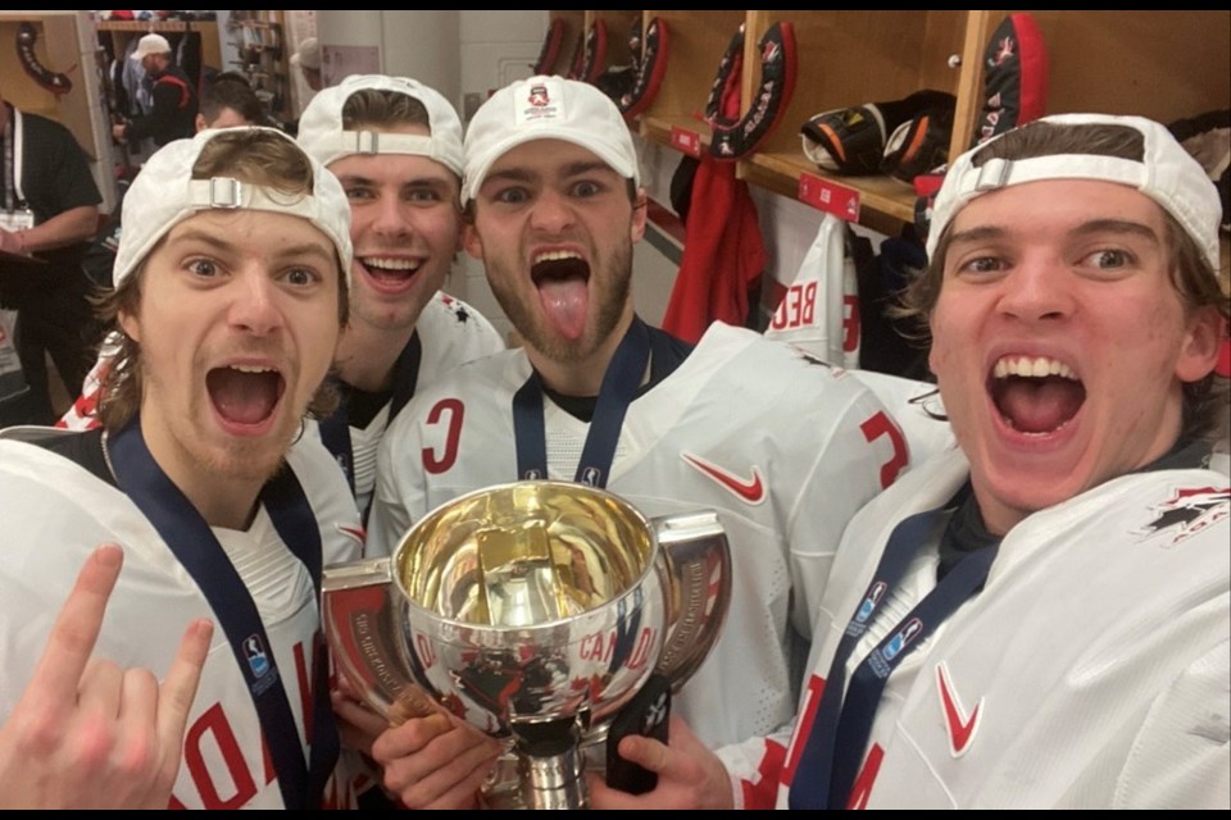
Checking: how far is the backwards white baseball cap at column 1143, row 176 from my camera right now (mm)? 949
